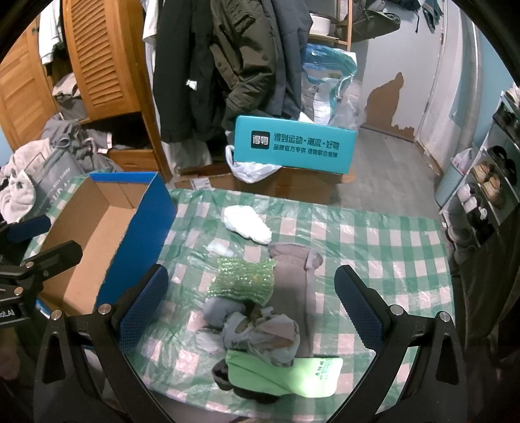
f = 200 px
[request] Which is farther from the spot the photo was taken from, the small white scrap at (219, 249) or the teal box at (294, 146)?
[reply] It's the teal box.
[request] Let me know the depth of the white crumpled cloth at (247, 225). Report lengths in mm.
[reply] Close to 347 millimeters.
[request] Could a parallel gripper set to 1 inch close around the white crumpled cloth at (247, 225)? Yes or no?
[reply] no
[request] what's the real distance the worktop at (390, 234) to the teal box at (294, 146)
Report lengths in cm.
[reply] They're about 34.1 centimeters apart.
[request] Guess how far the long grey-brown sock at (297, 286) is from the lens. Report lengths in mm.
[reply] Close to 274 millimeters.
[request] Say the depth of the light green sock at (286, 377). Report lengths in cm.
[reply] 19.6 centimeters, roughly.
